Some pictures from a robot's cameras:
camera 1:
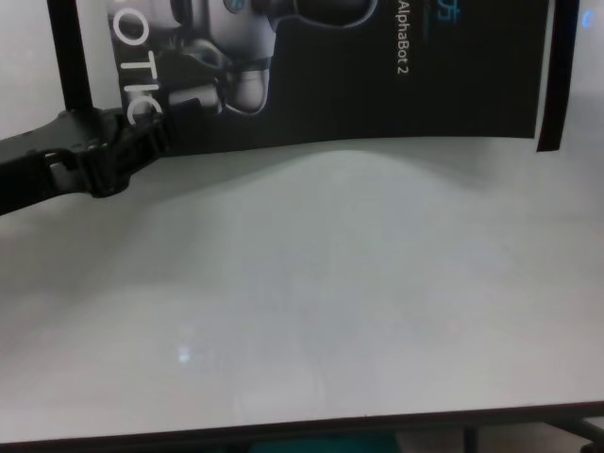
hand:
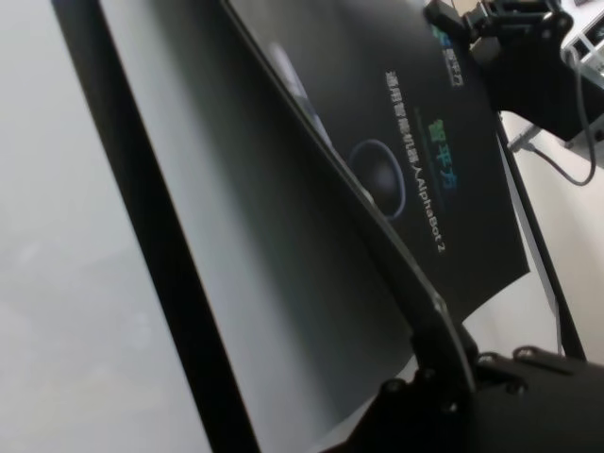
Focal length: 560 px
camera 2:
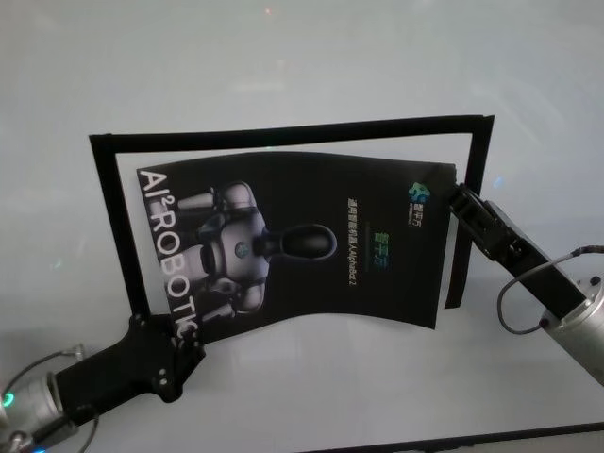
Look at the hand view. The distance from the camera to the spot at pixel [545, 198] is 130 cm.
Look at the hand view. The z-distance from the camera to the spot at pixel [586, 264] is 128 cm.
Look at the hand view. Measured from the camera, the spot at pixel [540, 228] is 128 cm away.
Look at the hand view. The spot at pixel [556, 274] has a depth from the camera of 124 cm.
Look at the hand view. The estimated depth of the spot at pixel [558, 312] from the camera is 122 cm.
